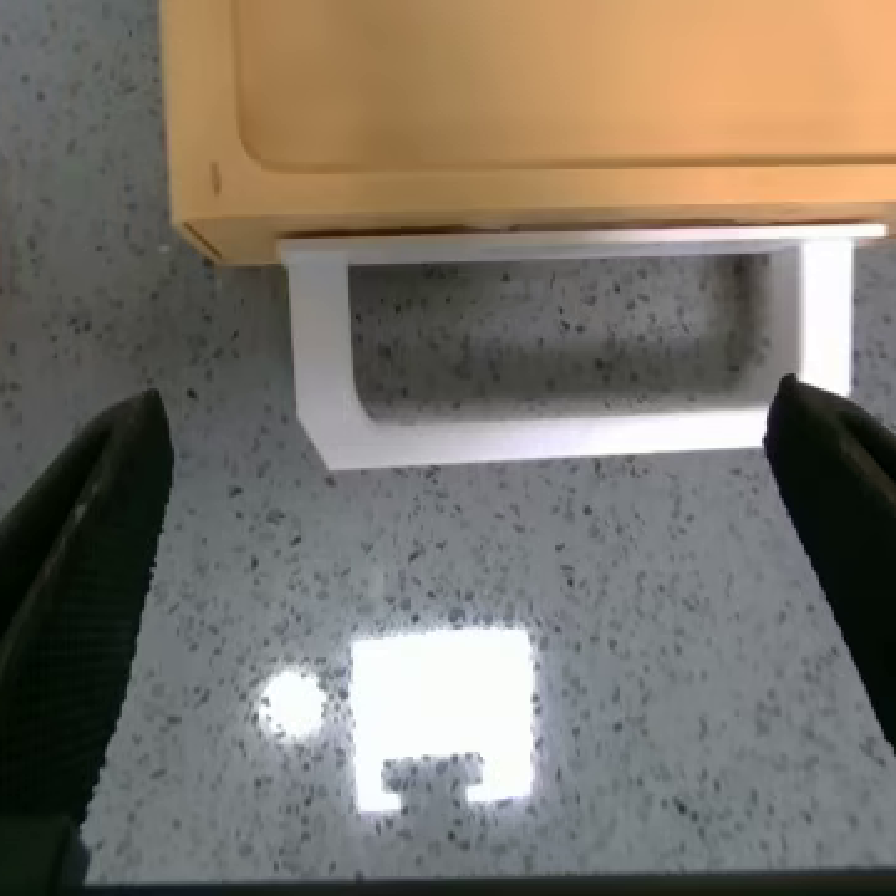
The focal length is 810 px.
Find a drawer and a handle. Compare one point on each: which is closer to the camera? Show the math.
Drawer: at (379, 115), depth ≈ 16.6 cm
Handle: at (362, 444), depth ≈ 20.1 cm
Depths: 16.6 < 20.1
Closer to the camera: drawer
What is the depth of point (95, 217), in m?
0.231
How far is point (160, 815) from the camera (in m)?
0.246
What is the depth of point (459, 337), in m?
0.243
